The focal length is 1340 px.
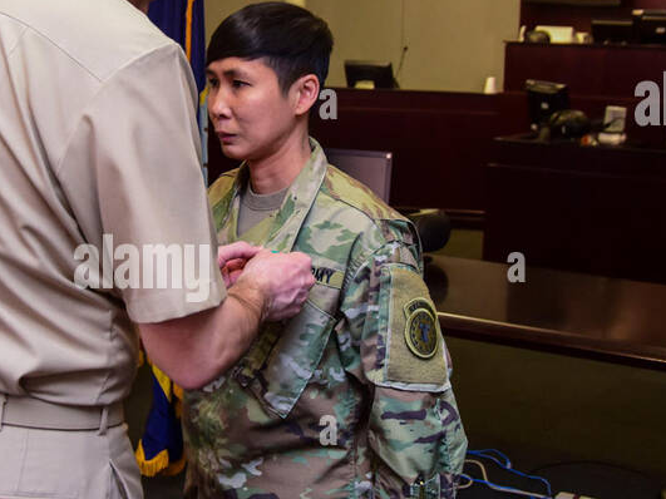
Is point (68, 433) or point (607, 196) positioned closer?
point (68, 433)

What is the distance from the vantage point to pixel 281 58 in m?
1.98

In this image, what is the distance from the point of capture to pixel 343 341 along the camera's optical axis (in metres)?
1.88

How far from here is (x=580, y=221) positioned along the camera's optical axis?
7.55 m

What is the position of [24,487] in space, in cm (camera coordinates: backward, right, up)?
(-135, -32, -25)

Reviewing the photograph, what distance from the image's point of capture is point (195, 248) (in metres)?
1.34

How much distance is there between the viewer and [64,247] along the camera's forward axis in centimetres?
135

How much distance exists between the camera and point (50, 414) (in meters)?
1.38

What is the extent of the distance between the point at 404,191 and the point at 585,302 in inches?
232

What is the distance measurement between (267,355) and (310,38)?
480 mm

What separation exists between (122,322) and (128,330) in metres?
0.02

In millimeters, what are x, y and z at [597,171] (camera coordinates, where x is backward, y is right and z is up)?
(-7487, 1393, 411)

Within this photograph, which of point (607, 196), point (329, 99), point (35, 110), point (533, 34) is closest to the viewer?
point (35, 110)

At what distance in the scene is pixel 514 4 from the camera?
1219 cm

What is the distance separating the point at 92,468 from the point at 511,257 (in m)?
6.01

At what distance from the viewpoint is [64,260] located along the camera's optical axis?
136 centimetres

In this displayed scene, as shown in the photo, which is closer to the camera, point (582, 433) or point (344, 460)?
point (344, 460)

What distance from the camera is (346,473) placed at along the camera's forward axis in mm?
1909

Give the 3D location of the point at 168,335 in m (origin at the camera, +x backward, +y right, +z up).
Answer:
(-1.39, -0.17, -0.09)

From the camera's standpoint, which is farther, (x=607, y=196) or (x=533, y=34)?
(x=533, y=34)

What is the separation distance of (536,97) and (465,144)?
5.38 feet

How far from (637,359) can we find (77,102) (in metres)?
2.27

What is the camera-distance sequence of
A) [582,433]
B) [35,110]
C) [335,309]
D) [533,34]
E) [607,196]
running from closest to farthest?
[35,110]
[335,309]
[582,433]
[607,196]
[533,34]
